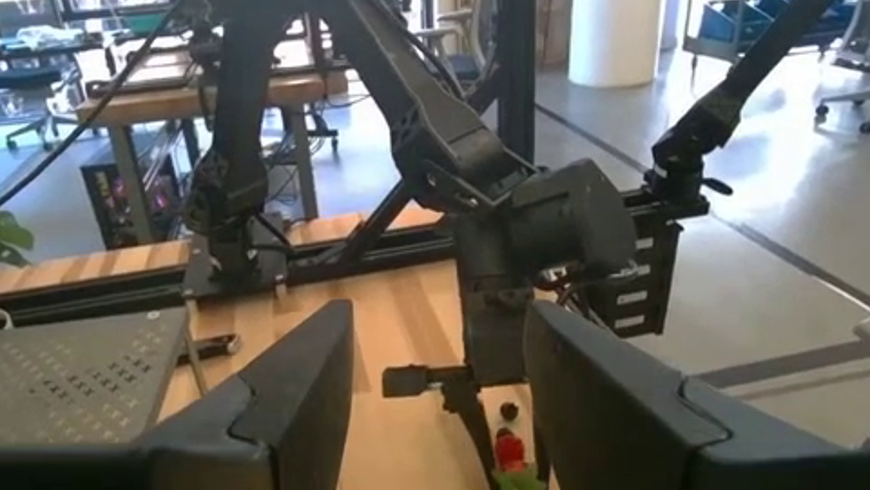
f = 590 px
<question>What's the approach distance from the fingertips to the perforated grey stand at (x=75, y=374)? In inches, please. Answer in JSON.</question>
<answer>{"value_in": 9.1}</answer>
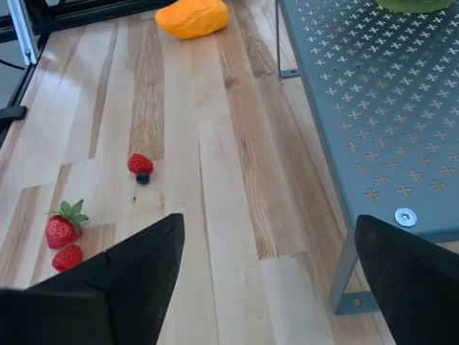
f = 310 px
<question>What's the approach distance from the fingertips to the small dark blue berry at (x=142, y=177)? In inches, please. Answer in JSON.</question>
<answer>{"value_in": 9.1}</answer>
